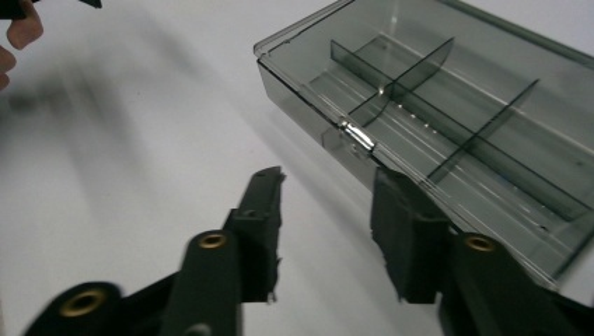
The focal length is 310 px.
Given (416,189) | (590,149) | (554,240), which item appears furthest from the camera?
(590,149)

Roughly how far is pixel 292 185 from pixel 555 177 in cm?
15.1

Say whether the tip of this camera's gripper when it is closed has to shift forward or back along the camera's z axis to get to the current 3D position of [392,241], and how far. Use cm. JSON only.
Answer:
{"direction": "back", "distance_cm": 2.9}

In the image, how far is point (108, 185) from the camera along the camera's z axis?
0.702ft

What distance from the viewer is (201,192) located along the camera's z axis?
0.655ft

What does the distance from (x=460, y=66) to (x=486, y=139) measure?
0.061 metres

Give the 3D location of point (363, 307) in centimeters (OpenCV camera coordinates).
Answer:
(3.3, 7.0, 15.2)

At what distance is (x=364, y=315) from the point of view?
0.491 feet

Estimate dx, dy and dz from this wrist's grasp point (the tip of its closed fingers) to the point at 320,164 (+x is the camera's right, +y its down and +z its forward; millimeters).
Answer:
(6, -9, 86)

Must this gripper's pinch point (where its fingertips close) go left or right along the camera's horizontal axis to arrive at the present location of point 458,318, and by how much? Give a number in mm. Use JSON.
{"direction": "right", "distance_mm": 25}

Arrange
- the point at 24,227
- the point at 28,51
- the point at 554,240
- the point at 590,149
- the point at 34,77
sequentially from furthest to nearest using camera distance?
the point at 28,51 > the point at 34,77 > the point at 24,227 > the point at 590,149 > the point at 554,240

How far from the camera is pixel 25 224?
207 mm

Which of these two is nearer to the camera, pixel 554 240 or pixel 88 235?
pixel 554 240

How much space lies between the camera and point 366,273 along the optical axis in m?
0.160

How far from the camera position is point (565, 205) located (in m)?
0.160

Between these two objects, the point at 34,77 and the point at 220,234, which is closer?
the point at 220,234

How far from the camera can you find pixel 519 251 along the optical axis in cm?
15.4

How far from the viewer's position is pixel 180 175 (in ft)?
0.687

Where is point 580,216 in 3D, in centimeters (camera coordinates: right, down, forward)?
(14.6, 2.5, 15.6)

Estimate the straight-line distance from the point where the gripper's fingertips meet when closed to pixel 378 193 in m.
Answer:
0.024

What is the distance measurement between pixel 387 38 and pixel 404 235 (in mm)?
219

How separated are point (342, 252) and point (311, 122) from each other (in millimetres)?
76

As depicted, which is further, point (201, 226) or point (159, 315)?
point (201, 226)

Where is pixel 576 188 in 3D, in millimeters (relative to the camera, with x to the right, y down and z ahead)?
(154, 11, 167)

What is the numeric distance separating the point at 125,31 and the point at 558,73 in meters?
0.369

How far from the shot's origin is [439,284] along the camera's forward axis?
0.074 m

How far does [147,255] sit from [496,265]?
0.181m
